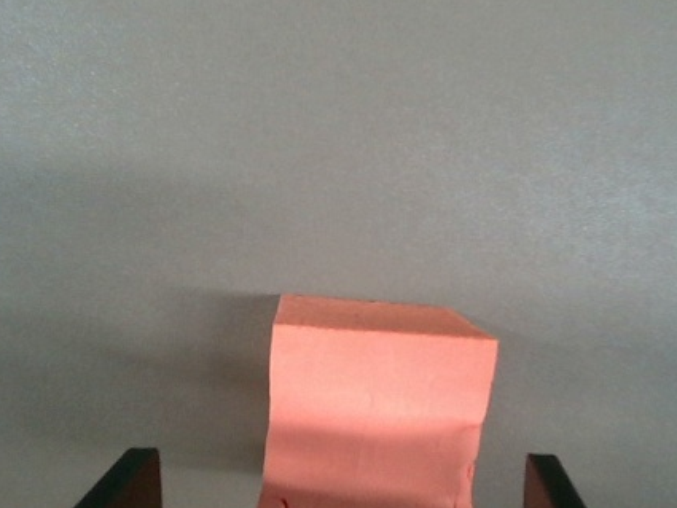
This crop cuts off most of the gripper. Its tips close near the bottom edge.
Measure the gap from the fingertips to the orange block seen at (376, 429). roughly 20 mm
